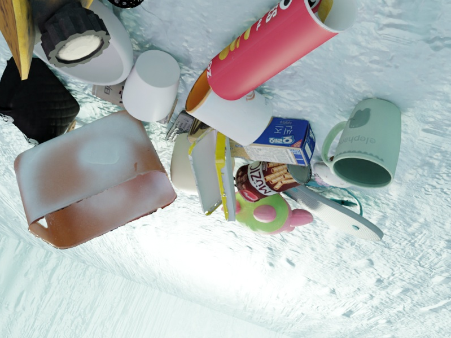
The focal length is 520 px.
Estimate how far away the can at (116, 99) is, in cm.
86.9
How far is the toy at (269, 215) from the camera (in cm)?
106.4
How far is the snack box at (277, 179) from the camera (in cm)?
91.3
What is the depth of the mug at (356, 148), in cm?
71.6
